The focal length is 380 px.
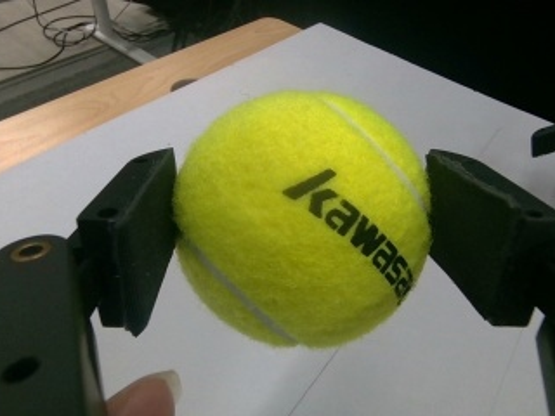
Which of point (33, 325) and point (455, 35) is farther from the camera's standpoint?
point (455, 35)

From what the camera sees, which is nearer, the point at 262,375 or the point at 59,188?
the point at 262,375

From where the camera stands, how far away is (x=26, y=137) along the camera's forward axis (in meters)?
0.379

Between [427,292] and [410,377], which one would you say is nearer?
[410,377]

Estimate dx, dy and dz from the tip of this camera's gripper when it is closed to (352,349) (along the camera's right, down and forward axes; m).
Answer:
(0.044, 0.096, 0.135)

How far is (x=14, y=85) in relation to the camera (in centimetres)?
155.9

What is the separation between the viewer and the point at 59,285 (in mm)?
62

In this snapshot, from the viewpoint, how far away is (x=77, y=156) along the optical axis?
336mm

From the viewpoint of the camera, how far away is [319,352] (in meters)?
0.239

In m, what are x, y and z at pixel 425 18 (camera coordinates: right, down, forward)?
(0.426, -0.546, 1.078)

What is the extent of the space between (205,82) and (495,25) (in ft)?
2.778

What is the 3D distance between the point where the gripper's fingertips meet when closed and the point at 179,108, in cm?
32.7

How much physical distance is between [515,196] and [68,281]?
0.280 feet

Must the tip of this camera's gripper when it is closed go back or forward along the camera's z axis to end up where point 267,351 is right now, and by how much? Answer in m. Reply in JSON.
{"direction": "forward", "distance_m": 0.128}

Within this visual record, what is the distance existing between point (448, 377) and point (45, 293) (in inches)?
9.79

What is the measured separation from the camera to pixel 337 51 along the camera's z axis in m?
0.531

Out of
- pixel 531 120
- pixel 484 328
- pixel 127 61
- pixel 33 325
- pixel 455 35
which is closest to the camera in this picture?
pixel 33 325

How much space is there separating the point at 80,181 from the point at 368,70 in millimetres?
381

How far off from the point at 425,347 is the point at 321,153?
227 mm

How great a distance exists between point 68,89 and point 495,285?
6.026 feet

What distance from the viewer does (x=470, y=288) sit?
0.280 feet

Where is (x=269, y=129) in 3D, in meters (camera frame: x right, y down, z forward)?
(-0.002, -0.015, 0.072)

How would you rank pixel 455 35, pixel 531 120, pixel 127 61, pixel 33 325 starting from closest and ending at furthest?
pixel 33 325 → pixel 531 120 → pixel 455 35 → pixel 127 61

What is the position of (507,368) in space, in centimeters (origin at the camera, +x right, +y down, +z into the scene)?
(15.1, 10.6, 24.6)

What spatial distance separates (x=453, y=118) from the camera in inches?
17.54

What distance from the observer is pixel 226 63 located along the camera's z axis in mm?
522

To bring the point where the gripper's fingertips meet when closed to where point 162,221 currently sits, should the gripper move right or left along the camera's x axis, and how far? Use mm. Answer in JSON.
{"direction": "left", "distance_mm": 31}
